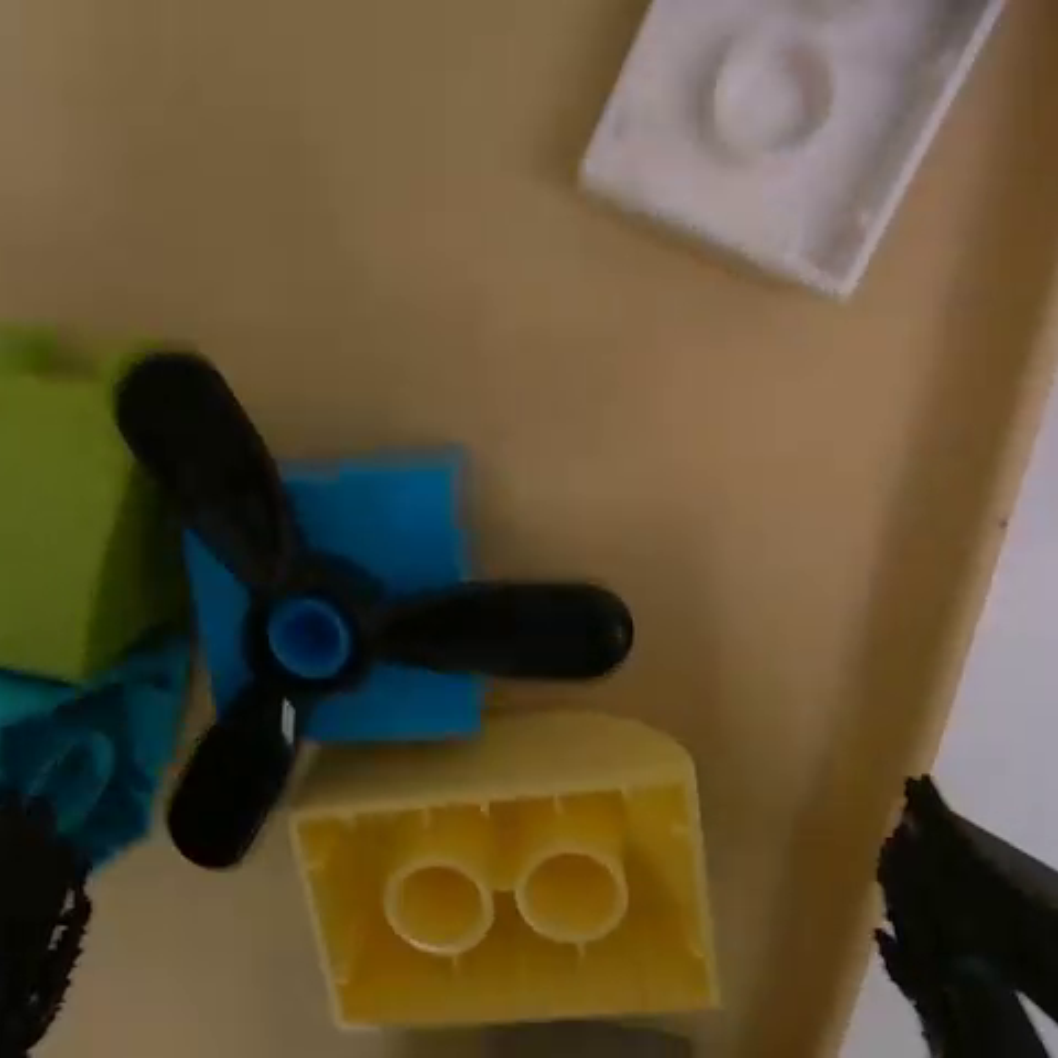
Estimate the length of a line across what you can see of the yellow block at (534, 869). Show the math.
Actual size ≈ 4.7 cm
Edges: (304, 890), (701, 854)
Apparent size = √((701 - 304)² + (890 - 854)²) = 399 px
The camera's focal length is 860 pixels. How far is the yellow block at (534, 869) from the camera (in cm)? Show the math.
Distance from the camera = focal length · actual size / apparent size = 860 · 4.7 / 399 = 10.1 cm
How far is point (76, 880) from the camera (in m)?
0.102
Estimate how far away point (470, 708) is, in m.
0.103
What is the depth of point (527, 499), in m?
0.114
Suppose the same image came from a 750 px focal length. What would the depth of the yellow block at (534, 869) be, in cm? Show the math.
Distance from the camera = focal length · actual size / apparent size = 750 · 4.7 / 399 = 8.8 cm
